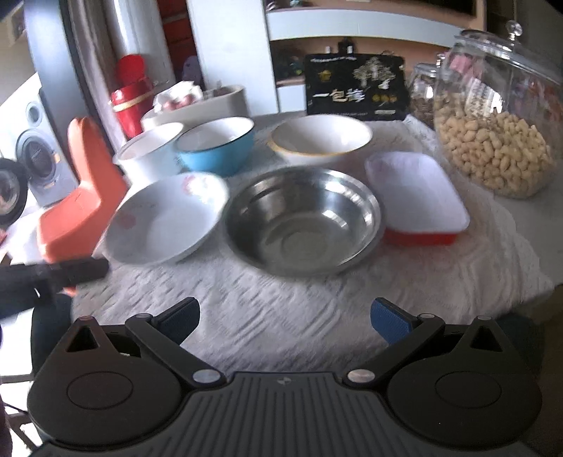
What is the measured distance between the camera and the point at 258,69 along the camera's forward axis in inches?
55.70

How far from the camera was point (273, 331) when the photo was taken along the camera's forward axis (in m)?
0.23

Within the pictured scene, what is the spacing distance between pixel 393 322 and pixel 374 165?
1.075 feet

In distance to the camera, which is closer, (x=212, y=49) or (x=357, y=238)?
(x=357, y=238)

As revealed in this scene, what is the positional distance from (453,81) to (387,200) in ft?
0.85

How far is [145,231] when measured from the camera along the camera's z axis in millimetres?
347

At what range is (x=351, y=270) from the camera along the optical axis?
10.56 inches

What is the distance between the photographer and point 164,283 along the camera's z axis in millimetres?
284

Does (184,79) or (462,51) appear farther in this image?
(184,79)

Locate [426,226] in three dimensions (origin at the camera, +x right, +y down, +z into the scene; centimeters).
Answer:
(17.8, -1.4, 29.6)

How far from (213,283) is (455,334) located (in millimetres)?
247

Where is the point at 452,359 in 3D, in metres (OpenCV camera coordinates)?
(0.045, 0.033, 0.054)

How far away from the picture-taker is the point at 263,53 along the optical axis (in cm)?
134.3

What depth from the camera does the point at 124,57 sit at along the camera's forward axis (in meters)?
1.04

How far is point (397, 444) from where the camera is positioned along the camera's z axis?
0.105ft

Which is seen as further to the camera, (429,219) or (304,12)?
(304,12)

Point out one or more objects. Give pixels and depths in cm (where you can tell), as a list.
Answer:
- white tub (147,150)
- steel bowl (303,219): 32.0 cm
- white lid (416,197): 33.6 cm
- flowered white plate (166,220): 35.6 cm
- cream bowl (321,139): 42.0 cm
- orange chair (81,197): 71.8 cm

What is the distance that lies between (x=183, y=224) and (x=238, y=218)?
10.7 centimetres
